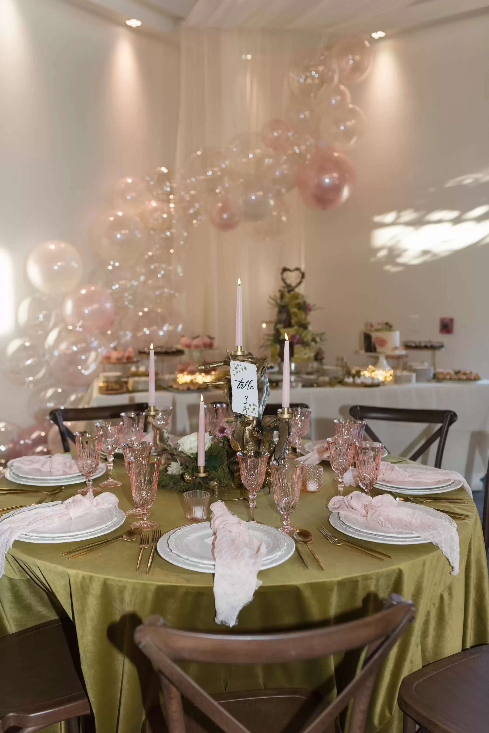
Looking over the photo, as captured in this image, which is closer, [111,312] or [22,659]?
[22,659]

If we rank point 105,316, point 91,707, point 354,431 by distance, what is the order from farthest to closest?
1. point 105,316
2. point 354,431
3. point 91,707

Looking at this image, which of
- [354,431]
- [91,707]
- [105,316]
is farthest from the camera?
[105,316]

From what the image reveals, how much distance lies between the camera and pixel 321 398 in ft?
12.9

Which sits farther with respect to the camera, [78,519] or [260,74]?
[260,74]

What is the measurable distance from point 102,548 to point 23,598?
389 mm

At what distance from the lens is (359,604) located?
50.7 inches

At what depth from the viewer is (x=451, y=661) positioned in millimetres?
1425

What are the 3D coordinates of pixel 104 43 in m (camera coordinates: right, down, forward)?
(-1.35, -3.13, 5.59)

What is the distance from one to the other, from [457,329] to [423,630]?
416 centimetres

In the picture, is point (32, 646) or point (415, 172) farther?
point (415, 172)

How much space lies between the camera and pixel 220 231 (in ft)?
17.7

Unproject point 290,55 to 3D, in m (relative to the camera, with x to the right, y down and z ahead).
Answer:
(0.44, -2.98, 5.53)

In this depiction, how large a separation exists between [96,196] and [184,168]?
3.58 ft

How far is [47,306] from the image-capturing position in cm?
511

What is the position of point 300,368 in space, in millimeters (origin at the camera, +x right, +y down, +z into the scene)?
(406, 15, 4164)

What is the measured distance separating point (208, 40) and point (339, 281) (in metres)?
2.63

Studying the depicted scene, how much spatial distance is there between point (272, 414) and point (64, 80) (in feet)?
13.9

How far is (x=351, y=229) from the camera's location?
6.04 metres

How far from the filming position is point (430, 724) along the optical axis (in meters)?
1.25

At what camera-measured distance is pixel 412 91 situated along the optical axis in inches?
216

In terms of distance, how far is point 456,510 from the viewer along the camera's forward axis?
1658mm

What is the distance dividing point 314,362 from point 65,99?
345 centimetres
